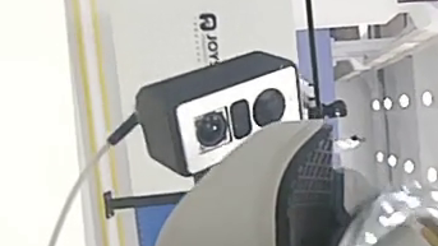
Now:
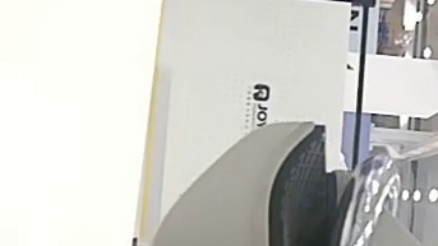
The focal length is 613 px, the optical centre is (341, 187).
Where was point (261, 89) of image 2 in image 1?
[207, 19]
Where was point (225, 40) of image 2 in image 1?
out of view
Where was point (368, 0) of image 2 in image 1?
out of view
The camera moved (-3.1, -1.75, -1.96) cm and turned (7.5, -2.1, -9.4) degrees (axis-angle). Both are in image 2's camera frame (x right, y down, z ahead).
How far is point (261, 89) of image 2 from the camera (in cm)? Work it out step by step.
Match in image 1: (207, 19)
Lens distortion: small
With the camera's turn undone = (207, 19) rotated by (-7.5, 2.1, 9.4) degrees = (255, 86)
Shift in x = 255 − 261 = -6 px, too small to triangulate
Depth ≈ 323.8 cm
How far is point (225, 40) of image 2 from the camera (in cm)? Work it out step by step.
Match in image 1: out of view, so can't triangulate
Depth ≈ 321.2 cm
